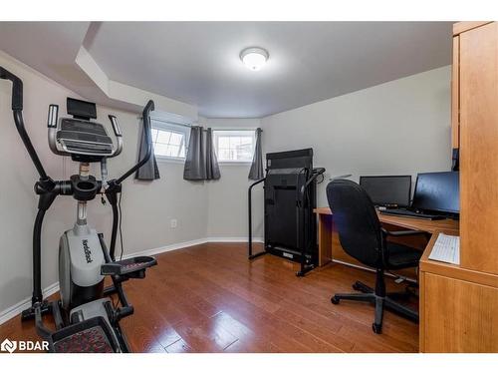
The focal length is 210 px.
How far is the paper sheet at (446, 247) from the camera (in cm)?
95.5
